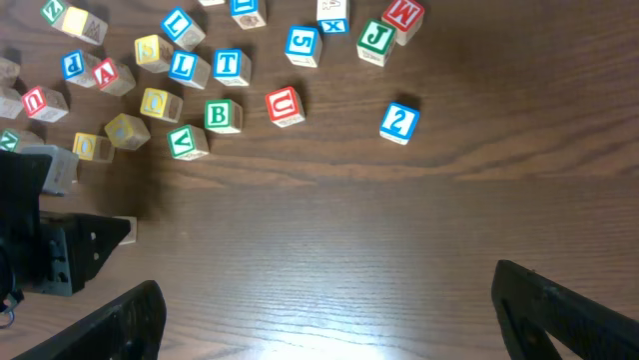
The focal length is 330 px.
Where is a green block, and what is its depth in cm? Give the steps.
Pixel: (375, 39)
Edge pixels: (364, 30), (392, 43)
Apparent span = sqrt((392 - 364)^2 + (43 - 30)^2) = 31 px
Real span ≈ 3.0 cm
Depth = focal length * real span / apparent span = 330 * 3.0 / 31 = 31.9 cm
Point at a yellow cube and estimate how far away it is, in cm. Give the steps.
Pixel: (127, 131)
Edge pixels: (116, 117), (138, 147)
Apparent span = sqrt((138 - 116)^2 + (147 - 117)^2) = 37 px
Real span ≈ 4.1 cm
Depth = focal length * real span / apparent span = 330 * 4.1 / 37 = 36.6 cm
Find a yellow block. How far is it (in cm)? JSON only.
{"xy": [76, 15], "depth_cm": 38.7}
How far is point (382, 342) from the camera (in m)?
0.33
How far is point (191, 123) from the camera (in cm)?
38.4
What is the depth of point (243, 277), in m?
0.36
